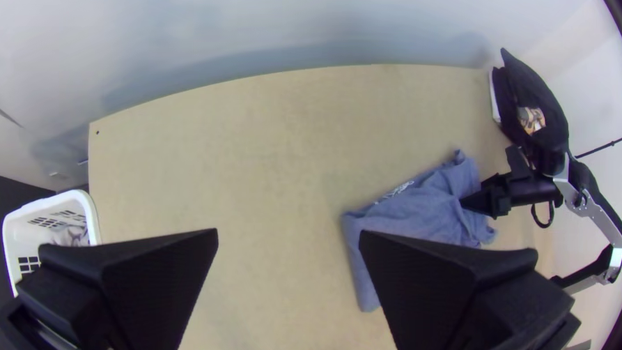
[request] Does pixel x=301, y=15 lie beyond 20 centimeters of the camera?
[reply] Yes
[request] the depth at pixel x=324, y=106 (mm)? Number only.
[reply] 389
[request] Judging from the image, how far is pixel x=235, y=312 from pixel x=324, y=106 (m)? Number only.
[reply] 0.352
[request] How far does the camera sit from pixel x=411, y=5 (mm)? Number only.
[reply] 412
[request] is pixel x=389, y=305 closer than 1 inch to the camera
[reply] No
